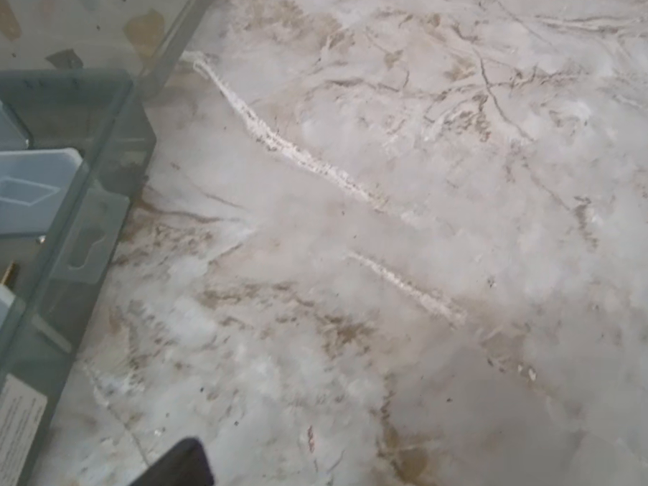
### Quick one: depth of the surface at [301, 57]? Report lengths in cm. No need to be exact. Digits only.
36

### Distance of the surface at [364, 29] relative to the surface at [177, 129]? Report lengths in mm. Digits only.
153

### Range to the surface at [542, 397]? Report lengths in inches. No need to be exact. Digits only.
8

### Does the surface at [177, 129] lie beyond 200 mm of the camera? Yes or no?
Yes

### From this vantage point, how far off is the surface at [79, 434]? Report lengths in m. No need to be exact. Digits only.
0.23

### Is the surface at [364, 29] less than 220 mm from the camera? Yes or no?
No

